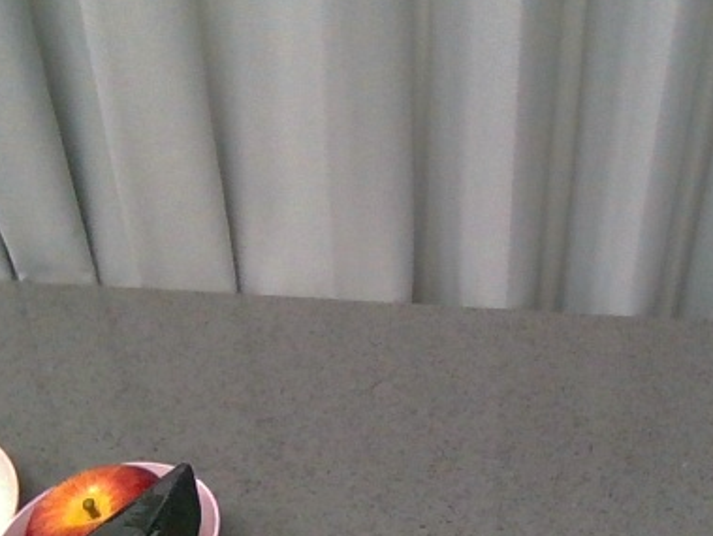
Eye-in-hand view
Relative to the camera, point 362,209 sits at a depth of 69.6 cm.
Relative to the camera, point 681,454 sits at a depth of 51.6 cm.
In this image, the depth of point 258,277 is roughly 76.6 cm.
